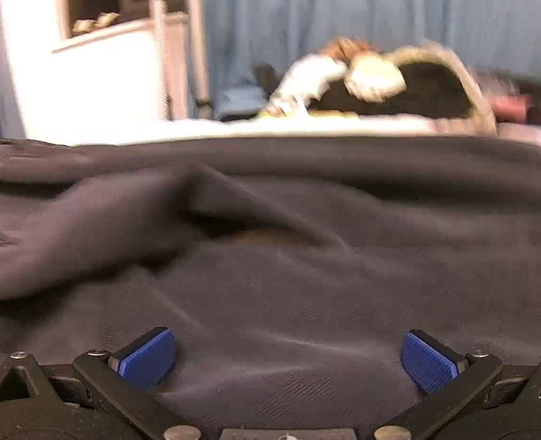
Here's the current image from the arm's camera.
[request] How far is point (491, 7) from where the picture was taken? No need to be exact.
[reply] 114 cm.
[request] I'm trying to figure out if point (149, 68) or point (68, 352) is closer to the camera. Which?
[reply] Point (68, 352).
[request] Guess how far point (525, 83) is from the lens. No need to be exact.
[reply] 123 cm.
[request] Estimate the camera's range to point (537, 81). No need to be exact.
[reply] 128 cm.
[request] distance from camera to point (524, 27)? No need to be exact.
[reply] 117 cm.
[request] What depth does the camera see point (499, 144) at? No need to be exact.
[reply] 32 cm.
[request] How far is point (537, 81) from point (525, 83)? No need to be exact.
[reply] 15 cm.
